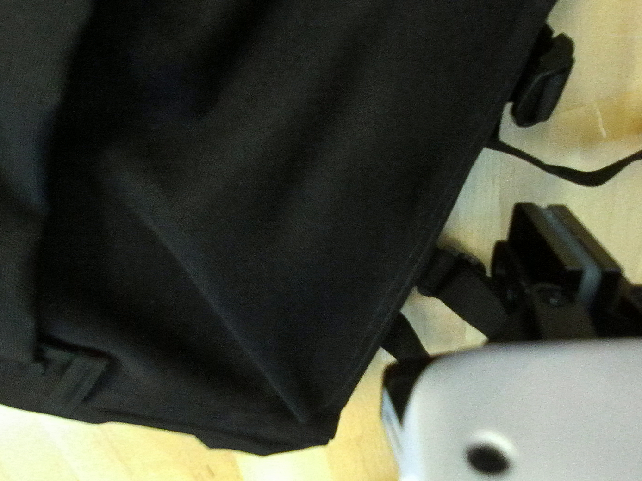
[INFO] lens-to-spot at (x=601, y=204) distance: 30.6 cm
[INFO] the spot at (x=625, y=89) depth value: 27.3 cm
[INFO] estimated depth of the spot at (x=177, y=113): 14.3 cm
